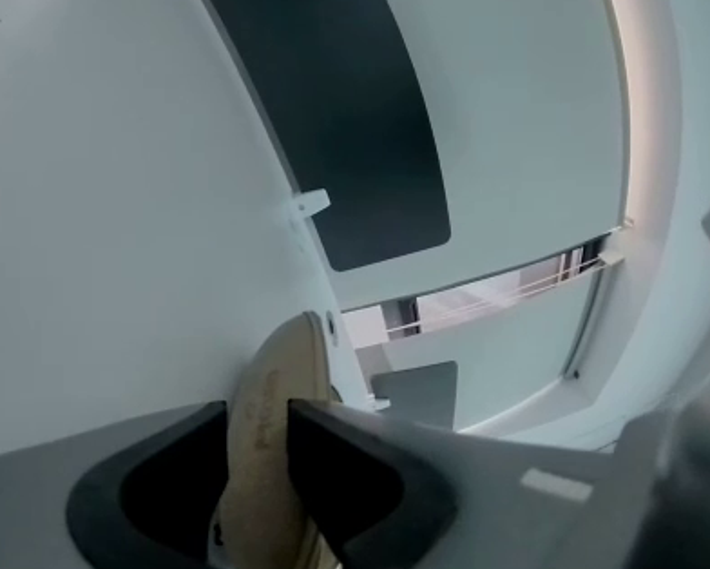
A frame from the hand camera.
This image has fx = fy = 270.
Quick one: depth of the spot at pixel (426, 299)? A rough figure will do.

Maybe 1074 mm.

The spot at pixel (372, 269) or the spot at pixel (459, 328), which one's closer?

The spot at pixel (372, 269) is closer to the camera.

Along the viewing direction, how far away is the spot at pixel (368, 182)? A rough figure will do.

Approximately 460 mm.

